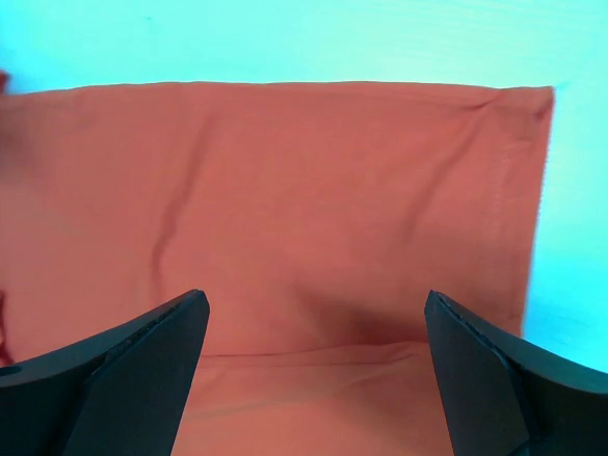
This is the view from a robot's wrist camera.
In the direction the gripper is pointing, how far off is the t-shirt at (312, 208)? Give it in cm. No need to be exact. Still 10 cm.
